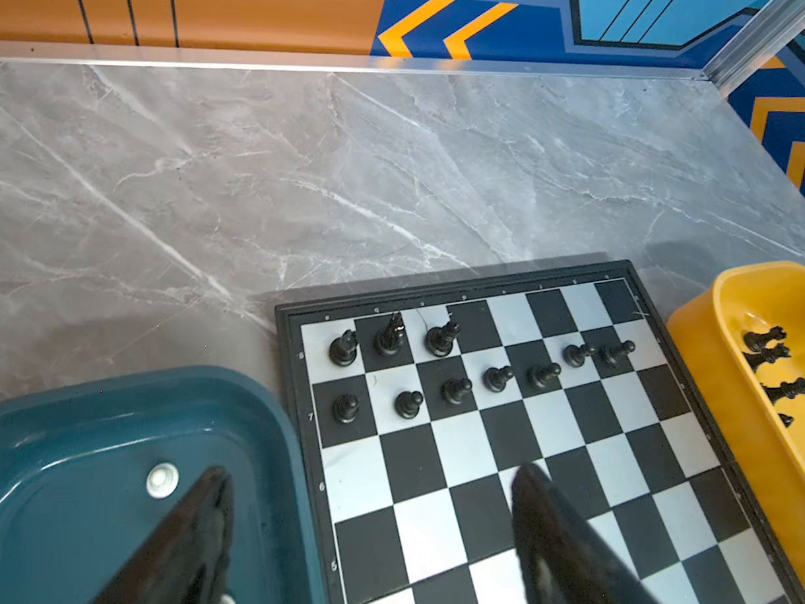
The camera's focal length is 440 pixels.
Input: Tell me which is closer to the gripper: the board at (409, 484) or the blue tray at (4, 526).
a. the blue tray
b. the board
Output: b
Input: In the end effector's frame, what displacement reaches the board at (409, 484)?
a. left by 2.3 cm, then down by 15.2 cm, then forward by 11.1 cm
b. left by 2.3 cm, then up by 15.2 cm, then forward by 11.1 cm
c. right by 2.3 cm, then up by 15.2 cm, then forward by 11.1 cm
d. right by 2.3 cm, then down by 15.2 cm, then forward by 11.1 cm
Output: d
